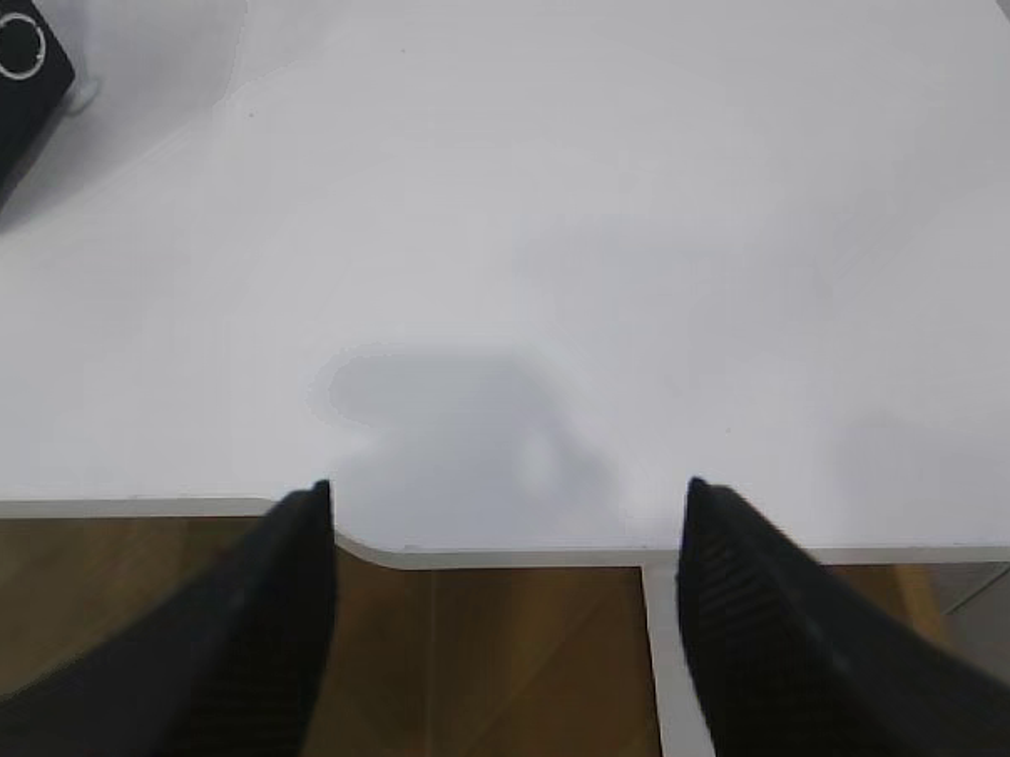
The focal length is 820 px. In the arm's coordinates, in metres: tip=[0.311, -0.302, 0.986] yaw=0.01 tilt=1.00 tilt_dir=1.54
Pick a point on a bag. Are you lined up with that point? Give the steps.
Bag: pixel (22, 66)
Going straight down, the gripper lands at: (465, 751)
Error right in the image ≈ -0.226 m
Error up in the image ≈ 0.312 m
Image right, in the arm's axes = (cos(yaw), sin(yaw)) = (cos(0.01), sin(0.01)) = (1.000, 0.010)
Image up, in the arm's axes = (-sin(yaw), cos(yaw)) = (-0.010, 1.000)
Move = error right × image right + error up × image up = -0.226 × (1.000, 0.010) + 0.312 × (-0.010, 1.000) = (-0.229, 0.310) m
Target = tip + move = (0.311, -0.302) + (-0.229, 0.310) = (0.082, 0.008) m
Distance to move = √((-0.229)² + 0.310²) = 0.385 m
Lined up (within 0.02 m)? 0.385 ≥ 0.02, so no
